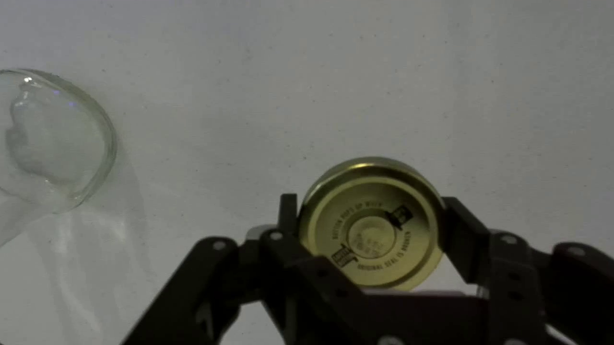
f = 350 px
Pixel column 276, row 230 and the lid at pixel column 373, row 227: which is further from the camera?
The lid at pixel column 373, row 227 is the more distant one.
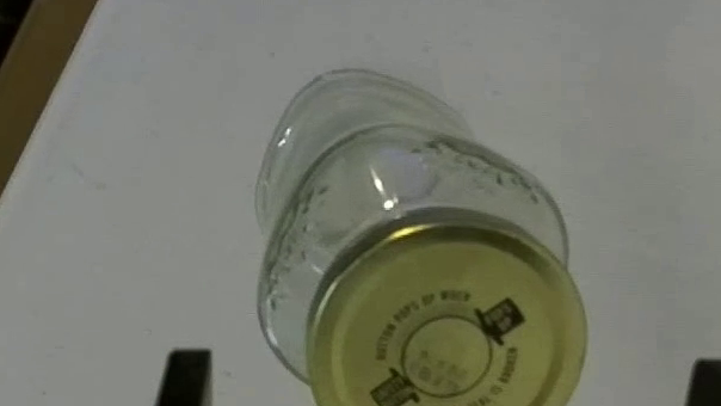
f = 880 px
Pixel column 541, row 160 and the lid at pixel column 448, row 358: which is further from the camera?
Pixel column 541, row 160 is the more distant one.
